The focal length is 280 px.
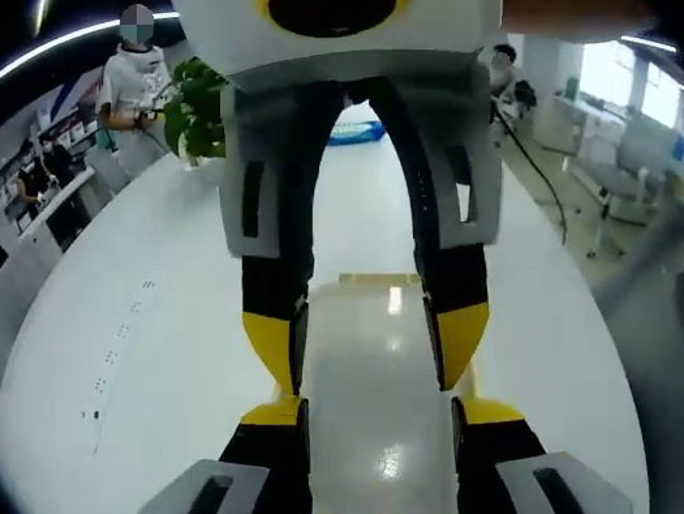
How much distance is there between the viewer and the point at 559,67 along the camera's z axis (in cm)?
191.0

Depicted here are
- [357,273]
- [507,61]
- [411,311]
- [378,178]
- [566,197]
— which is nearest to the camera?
[411,311]

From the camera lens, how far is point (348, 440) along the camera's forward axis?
0.18 meters

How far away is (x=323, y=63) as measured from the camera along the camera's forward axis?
0.212 feet

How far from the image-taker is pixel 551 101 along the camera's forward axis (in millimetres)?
2219

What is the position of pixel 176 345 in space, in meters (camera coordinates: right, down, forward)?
(-0.190, 0.094, 0.260)

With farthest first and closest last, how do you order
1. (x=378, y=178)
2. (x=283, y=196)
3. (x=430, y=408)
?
1. (x=378, y=178)
2. (x=430, y=408)
3. (x=283, y=196)

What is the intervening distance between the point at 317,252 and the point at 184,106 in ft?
1.32

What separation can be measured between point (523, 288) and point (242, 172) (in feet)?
0.97

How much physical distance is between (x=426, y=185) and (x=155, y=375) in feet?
1.03

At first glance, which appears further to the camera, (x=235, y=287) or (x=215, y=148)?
(x=215, y=148)

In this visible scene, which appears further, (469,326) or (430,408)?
(430,408)

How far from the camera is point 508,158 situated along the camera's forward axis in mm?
2313

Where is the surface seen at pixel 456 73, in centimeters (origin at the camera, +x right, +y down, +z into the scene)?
(3.4, -5.9, 6.8)

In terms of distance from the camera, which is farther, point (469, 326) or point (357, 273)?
point (357, 273)

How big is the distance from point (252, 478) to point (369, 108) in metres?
1.08

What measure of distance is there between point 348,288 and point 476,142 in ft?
0.76

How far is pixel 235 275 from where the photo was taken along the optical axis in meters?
0.33

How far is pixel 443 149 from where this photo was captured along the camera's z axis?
0.266ft

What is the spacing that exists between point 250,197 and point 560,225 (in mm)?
2087

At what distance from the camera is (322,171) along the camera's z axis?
1.715ft

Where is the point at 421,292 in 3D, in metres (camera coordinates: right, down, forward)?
(0.082, 0.037, 0.276)

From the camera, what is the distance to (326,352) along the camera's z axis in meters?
0.24
